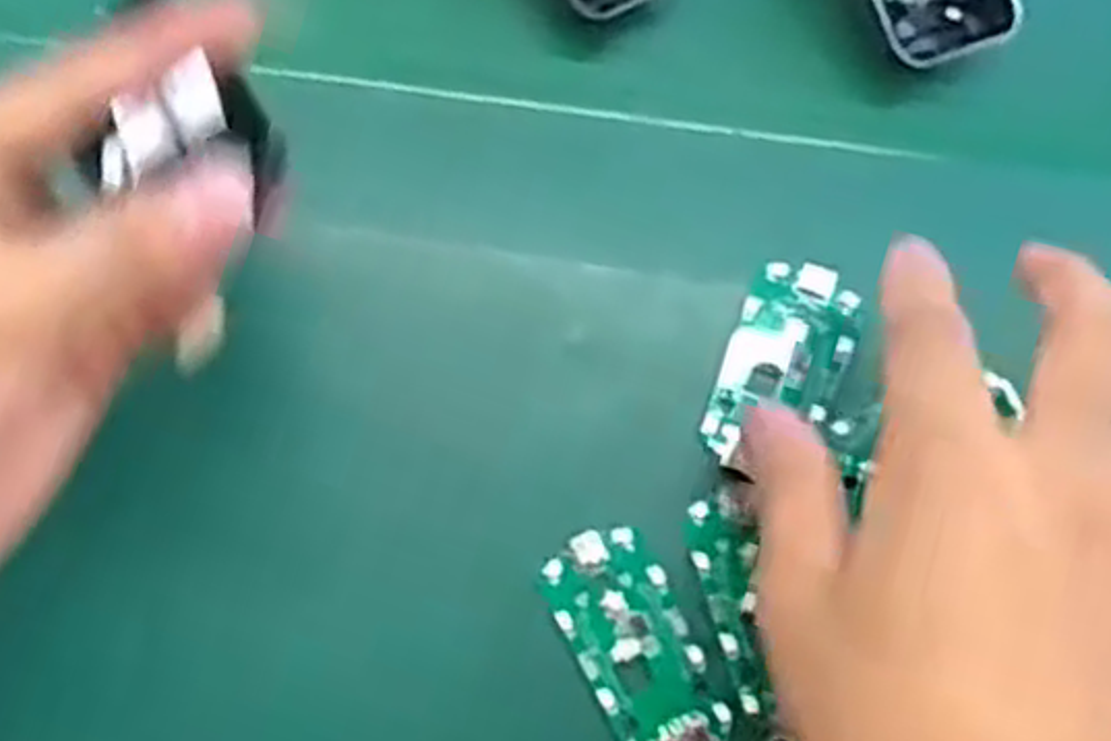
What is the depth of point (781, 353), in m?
0.385
